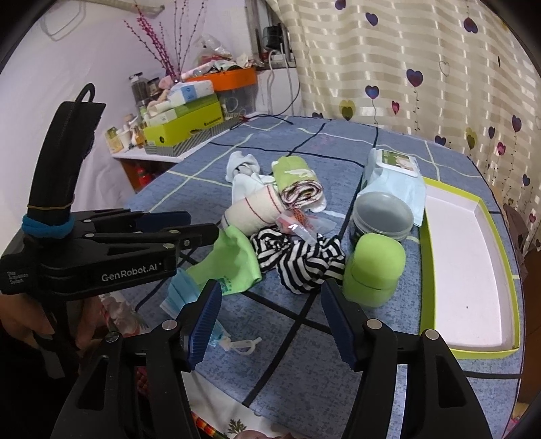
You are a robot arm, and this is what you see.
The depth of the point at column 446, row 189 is 26 cm.
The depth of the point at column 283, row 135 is 53 cm.
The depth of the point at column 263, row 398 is 13 cm.
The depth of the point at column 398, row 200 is 21 cm.
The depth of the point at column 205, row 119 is 65 cm.
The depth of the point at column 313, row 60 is 53 cm.
